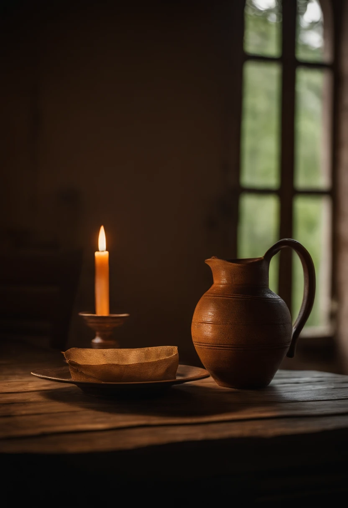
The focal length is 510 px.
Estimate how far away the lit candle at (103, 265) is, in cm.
99.9
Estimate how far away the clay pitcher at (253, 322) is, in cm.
81.1
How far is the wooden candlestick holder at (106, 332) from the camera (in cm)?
98.6
